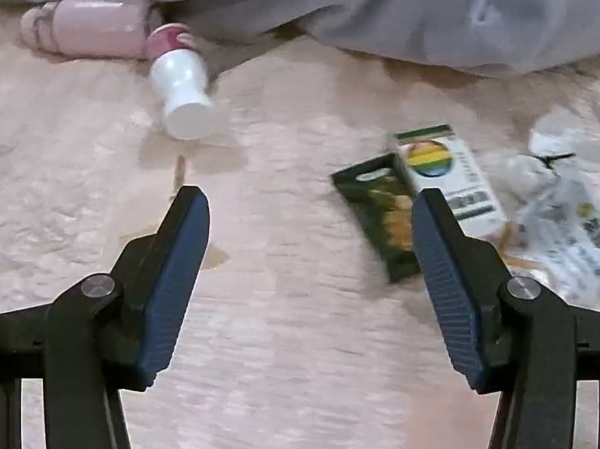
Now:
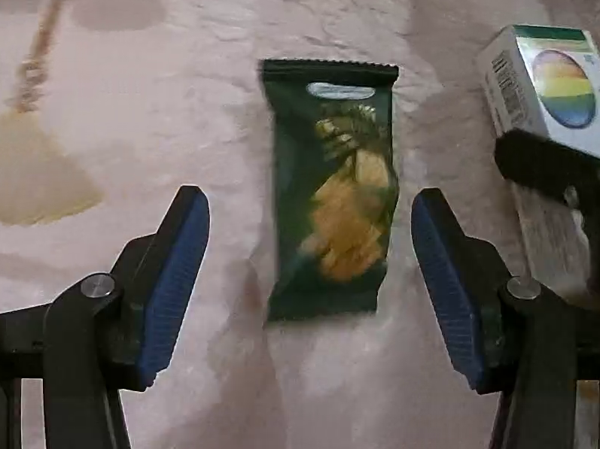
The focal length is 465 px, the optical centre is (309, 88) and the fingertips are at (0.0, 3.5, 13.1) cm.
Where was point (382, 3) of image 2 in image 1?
[369, 135]
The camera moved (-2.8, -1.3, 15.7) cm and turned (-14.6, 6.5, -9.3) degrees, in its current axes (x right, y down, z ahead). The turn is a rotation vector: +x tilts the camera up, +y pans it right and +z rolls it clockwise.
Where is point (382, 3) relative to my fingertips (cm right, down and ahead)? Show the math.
Same point in image 1: (369, 135)
Lens distortion: small
Corrected for the turn = (369, 135) rotated by (14.6, -6.5, 9.3) degrees = (317, 21)
Shift in x = 317 - 382 = -65 px
Pixels from centre = 317 - 309 = 8 px
Depth = (focal length × move right - pixels from centre × move ahead) / shift = (465 × (-2.8) - 8 × 15.7) / (-65) = (-1302 - 125.6) / (-65) = -1427.6 / (-65) = 22.0 cm
Right of the camera ≈ 3.6 cm
Down from the camera ≈ -4.1 cm
Offset = (right, down, depth) - fingertips = (3.6, -4.1, 22.0) - (0.0, 3.5, 13.1) = (3.6, -7.6, 8.9) cm
Is that point where the fingertips would close? no
